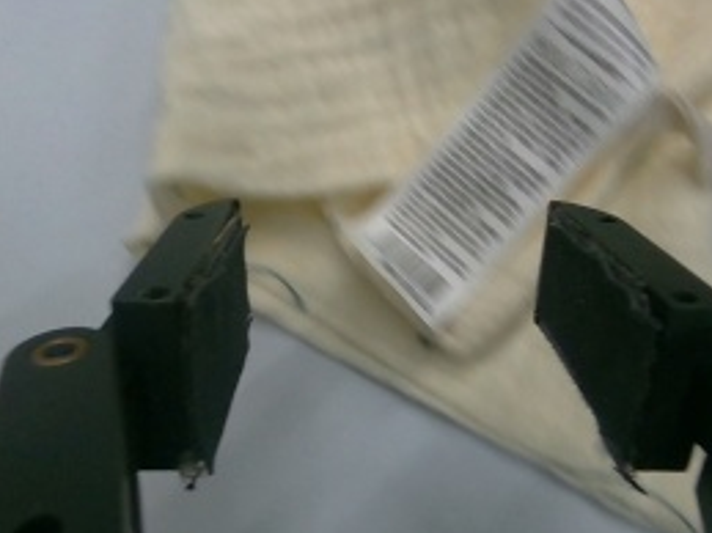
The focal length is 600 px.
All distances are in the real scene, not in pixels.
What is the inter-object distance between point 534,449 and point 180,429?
93 millimetres

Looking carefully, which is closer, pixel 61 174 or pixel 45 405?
pixel 45 405

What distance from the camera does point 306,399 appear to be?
143mm

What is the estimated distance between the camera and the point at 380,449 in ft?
0.46

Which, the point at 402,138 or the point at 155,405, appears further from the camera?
the point at 402,138

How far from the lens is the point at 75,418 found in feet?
0.20

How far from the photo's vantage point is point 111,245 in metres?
0.16

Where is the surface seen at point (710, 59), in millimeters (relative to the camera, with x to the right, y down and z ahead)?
(115, -67, 191)

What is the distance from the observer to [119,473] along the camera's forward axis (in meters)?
0.06

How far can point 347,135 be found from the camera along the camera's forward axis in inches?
6.14

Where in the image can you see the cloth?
(391, 72)

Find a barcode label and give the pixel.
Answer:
(520, 138)

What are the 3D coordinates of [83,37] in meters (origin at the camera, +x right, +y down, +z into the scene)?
(-0.085, -0.071, 0.184)

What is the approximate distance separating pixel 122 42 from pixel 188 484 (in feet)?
0.44

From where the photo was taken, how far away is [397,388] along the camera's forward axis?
0.15 meters

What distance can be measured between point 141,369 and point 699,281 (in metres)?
0.07

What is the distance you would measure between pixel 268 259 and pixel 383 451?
0.06 metres

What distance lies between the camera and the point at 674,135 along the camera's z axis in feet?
0.59

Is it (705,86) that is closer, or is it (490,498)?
(490,498)
